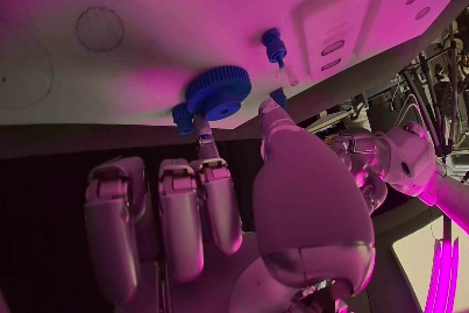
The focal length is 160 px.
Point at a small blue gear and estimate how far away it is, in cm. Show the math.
Pixel: (219, 92)
Edge pixels: (187, 103), (250, 82)
Apparent span = √((250 − 187)² + (103 − 82)²) = 66 px
Physical span ≈ 5.4 cm
Distance from the camera = focal length × physical span ÷ apparent span = 160 × 5.4 ÷ 66 = 13.1 cm
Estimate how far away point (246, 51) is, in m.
0.107
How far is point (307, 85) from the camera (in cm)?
22.1
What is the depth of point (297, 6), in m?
0.079
